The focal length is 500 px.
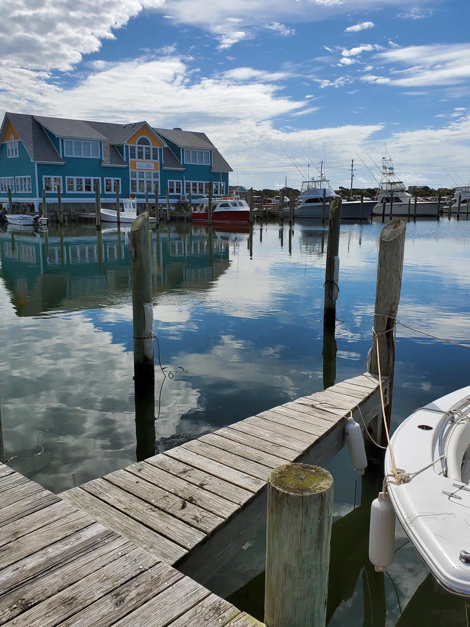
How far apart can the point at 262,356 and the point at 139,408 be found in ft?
9.73

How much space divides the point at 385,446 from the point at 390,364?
3.45ft

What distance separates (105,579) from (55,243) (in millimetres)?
28373

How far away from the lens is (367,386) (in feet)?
20.6

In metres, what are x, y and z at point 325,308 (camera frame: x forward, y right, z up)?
(10.97, 2.00, 0.10)

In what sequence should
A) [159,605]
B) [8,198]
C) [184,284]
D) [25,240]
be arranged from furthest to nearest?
[8,198] > [25,240] > [184,284] > [159,605]

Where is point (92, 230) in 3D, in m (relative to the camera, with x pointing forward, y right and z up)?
(37.22, -10.58, 6.15)

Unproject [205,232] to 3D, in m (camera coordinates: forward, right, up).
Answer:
(39.34, -2.35, 6.43)

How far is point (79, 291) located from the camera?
15628 millimetres

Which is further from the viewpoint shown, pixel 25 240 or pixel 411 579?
pixel 25 240

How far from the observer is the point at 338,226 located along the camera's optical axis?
435 inches

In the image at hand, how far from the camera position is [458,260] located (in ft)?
77.5

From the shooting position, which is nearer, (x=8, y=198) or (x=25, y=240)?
(x=25, y=240)

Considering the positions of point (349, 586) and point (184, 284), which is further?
point (184, 284)

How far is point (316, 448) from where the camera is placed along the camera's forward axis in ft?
16.0

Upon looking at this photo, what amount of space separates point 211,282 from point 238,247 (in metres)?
12.1

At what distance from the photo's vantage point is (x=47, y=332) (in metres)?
11.0

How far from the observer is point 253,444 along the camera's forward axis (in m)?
4.75

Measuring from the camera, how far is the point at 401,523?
325 centimetres

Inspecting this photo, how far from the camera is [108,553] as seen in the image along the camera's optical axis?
3024mm

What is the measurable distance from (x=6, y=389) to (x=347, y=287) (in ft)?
37.9

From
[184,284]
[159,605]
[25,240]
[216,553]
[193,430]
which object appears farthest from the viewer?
[25,240]

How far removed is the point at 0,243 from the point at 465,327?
27019mm
